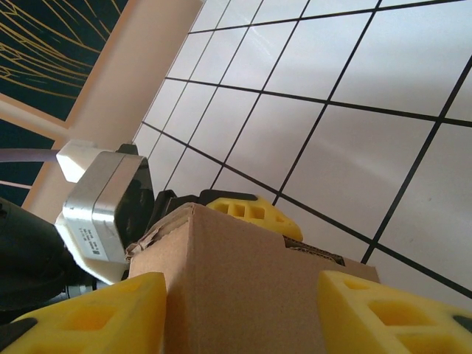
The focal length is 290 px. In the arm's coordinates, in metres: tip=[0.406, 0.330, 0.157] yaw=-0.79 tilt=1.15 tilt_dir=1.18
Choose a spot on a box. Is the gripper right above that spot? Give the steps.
Box: pixel (241, 280)
Spot straight below the gripper: (256, 290)
Error right in the picture ≈ -0.005 m
Error up in the picture ≈ 0.005 m
Picture right, in the arm's axes = (cos(yaw), sin(yaw)) = (cos(-0.79), sin(-0.79)) = (0.704, -0.710)
Picture up, in the arm's axes = (-sin(yaw), cos(yaw)) = (0.710, 0.704)
Move = error right × picture right + error up × picture up = -0.005 × (0.704, -0.710) + 0.005 × (0.710, 0.704) = (0.000, 0.007) m
New position = tip + move = (0.406, 0.330) + (0.000, 0.007) = (0.406, 0.337) m
Distance to move = √(0.000² + 0.007²) = 0.007 m
Lined up (within 0.02 m)? 0.007 < 0.02, so yes
